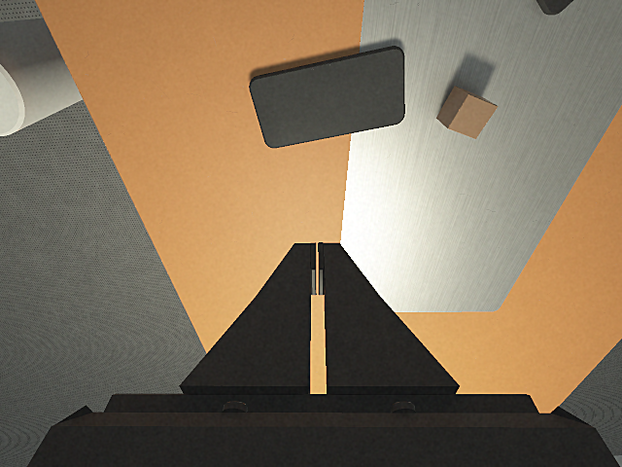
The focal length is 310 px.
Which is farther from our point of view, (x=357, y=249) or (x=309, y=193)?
(x=357, y=249)

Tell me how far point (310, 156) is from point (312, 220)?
88 millimetres

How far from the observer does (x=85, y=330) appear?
201.5cm

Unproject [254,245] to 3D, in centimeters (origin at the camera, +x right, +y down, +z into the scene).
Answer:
(-7.8, 1.7, 42.5)

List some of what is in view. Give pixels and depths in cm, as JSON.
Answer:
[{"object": "phone", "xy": [330, 97], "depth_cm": 30.3}, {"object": "cube", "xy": [466, 112], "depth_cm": 29.0}]

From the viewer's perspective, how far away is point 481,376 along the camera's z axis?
2.151 ft

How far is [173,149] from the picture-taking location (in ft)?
1.114

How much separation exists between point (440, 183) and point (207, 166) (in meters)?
0.274

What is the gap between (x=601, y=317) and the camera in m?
0.541

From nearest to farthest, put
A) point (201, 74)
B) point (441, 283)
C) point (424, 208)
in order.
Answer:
point (201, 74), point (424, 208), point (441, 283)

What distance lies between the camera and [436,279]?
47.3 cm

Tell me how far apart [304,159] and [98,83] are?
21.2cm

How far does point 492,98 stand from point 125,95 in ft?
1.198

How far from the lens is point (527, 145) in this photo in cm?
34.5

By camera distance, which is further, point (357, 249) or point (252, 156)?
point (357, 249)

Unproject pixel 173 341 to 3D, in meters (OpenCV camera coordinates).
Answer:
(-0.932, 0.728, 2.108)

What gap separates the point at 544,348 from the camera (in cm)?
59.7

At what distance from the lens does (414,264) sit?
0.452 m
